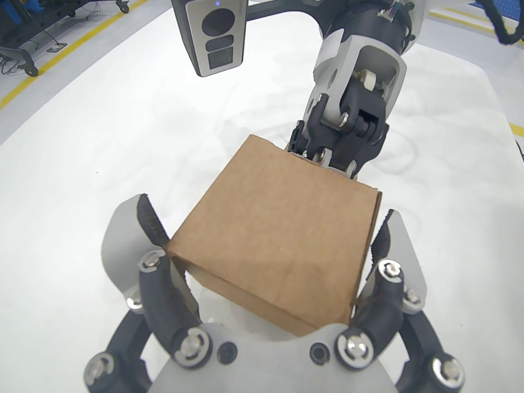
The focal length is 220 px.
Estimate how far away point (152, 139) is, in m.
0.223
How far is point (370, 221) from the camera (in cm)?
10.9
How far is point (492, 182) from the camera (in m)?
0.238
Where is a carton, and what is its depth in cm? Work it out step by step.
Position in the image: (280, 239)
Endpoints: (199, 201), (361, 273)
Size in pixels = √((361 - 199)² + (273 - 201)²) = 177 px
True size ≈ 8.2 cm
Depth = focal length · true size / size in pixels = 220 · 8.2 / 177 = 10.2 cm
